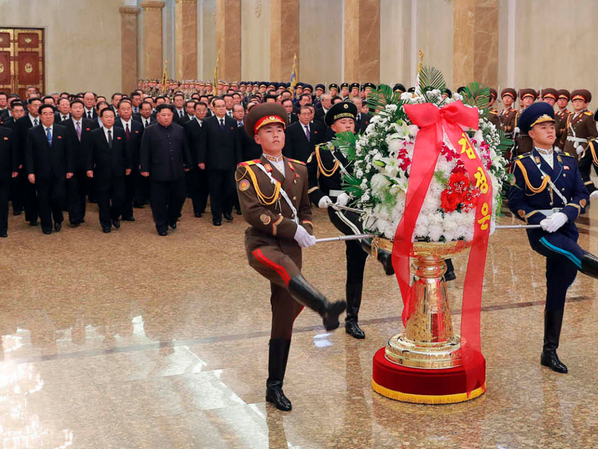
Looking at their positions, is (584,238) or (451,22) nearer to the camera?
(584,238)

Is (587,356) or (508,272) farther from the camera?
(508,272)

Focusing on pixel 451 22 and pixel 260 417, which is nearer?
pixel 260 417

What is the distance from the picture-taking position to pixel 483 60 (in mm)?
15206

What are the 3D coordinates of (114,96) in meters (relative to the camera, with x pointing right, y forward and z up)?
(-2.74, 13.78, 1.91)

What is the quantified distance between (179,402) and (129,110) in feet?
23.8

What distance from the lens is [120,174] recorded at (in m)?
11.8

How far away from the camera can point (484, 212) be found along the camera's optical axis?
205 inches

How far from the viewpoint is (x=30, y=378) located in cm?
583

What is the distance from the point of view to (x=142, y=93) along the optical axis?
18.3 metres

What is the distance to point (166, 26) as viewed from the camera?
113ft

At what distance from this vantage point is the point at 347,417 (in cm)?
507

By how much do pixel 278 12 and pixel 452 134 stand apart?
16762mm

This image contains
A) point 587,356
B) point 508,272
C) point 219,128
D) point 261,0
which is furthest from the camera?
point 261,0

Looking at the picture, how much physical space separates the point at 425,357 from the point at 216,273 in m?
3.98

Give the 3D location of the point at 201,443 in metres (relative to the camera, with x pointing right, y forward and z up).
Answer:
(-0.49, 4.76, -1.12)

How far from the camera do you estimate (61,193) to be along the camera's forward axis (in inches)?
451

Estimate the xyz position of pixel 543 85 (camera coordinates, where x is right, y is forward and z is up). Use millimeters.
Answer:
(5394, 19744, 3070)

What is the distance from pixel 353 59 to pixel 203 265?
34.2ft

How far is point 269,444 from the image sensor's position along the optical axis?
4.73m

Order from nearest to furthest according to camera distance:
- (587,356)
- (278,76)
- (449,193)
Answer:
1. (449,193)
2. (587,356)
3. (278,76)

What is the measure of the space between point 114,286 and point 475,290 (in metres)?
4.08

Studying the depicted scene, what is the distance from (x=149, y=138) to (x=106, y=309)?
4343 millimetres
